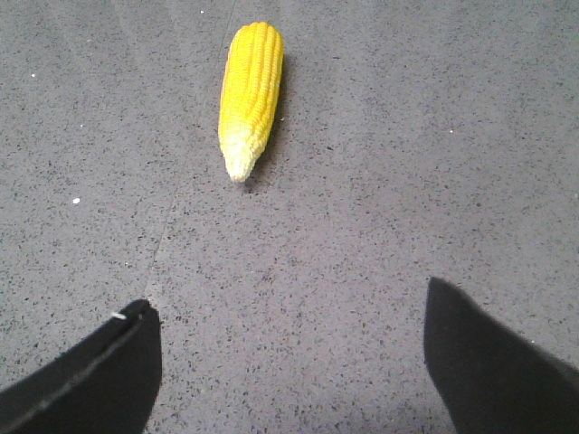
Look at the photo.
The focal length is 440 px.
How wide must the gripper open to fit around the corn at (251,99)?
1.9 inches
